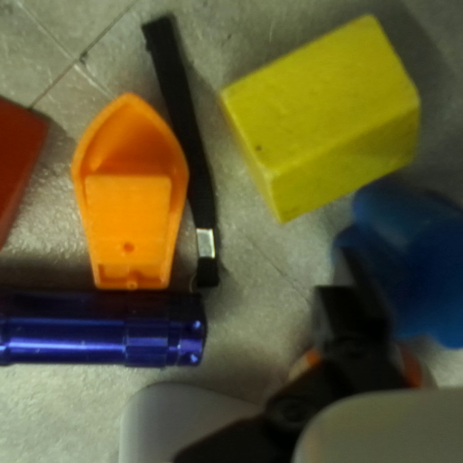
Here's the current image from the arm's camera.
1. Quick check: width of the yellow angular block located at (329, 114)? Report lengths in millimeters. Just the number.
42
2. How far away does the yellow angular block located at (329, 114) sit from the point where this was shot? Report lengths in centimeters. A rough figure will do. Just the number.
12
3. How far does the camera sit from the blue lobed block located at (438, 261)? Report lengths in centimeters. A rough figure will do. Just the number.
14
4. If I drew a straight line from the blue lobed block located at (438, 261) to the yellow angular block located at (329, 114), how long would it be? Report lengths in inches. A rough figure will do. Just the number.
2
